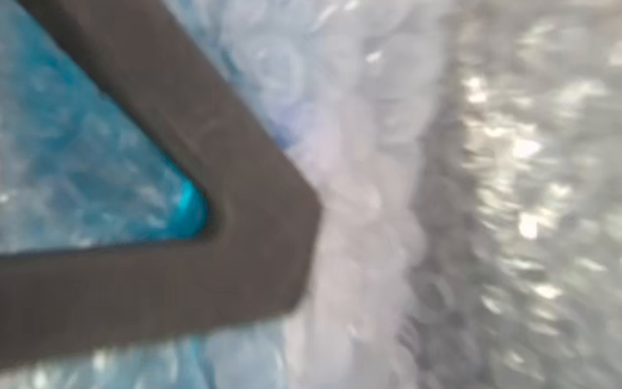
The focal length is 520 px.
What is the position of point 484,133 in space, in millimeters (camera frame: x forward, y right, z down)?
(122, 32, -12)

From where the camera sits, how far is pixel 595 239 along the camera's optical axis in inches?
4.87

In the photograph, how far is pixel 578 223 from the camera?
4.86 inches

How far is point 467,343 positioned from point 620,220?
0.035m

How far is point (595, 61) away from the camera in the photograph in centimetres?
12.1

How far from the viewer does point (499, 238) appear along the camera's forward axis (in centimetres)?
12.4

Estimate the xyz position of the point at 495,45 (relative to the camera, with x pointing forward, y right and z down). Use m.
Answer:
(0.120, 0.034, -0.029)

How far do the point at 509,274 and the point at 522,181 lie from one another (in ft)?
0.058

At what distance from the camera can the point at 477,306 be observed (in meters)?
0.125

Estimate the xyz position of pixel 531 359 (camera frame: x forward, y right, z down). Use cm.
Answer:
(12.6, 4.0, 3.0)

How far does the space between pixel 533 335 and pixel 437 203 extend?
1.16 inches

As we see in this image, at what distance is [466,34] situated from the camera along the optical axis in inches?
4.70

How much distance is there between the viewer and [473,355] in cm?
12.6

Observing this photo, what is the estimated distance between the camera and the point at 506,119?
121 millimetres

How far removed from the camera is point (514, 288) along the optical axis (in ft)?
0.408

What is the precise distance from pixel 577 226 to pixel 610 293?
13mm

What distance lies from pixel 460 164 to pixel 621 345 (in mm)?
42
